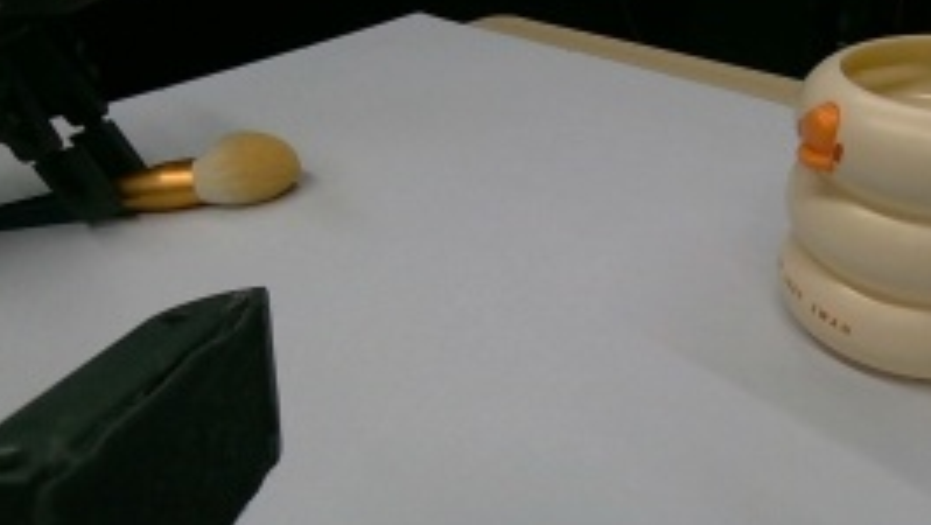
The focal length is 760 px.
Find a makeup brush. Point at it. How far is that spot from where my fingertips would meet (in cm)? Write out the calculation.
Where the fingertips would meet: at (629, 299), depth ≈ 11.2 cm
Makeup brush: at (243, 173), depth ≈ 40.2 cm
Ahead = object depth - fingertip depth = 40.2 - 11.2 = 29.0 cm
Right of the fingertips ≈ -18.2 cm
Down from the fingertips ≈ -5.0 cm
Distance = √(ahead² + right² + down²) = √(29.0² + (-18.2)² + (-5.0)²) = 34.6 cm
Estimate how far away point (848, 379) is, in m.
0.27
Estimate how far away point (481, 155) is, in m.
0.45
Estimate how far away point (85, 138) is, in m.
0.40
